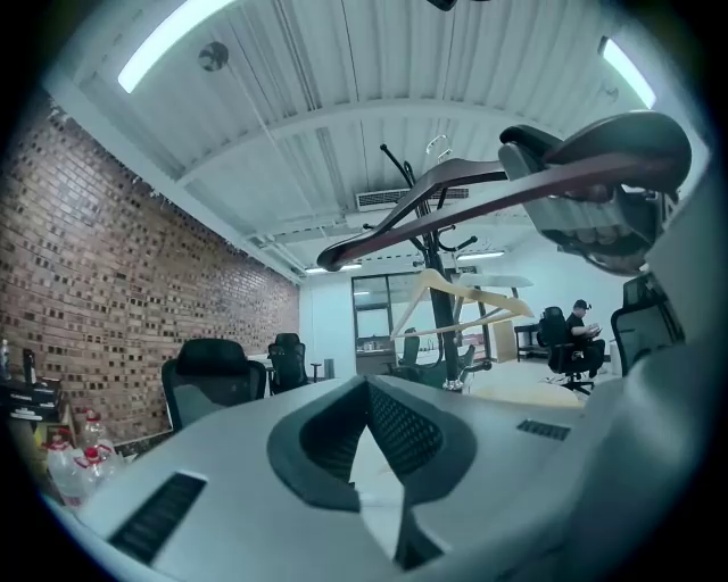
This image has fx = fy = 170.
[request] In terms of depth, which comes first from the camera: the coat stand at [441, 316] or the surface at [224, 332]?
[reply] coat stand at [441, 316]
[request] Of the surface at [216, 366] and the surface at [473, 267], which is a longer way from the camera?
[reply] surface at [473, 267]
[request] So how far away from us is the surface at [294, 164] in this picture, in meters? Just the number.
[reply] 1.93
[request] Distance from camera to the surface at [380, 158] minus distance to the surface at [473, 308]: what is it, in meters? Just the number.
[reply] -3.08
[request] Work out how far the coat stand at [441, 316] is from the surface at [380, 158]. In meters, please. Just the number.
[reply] 2.34
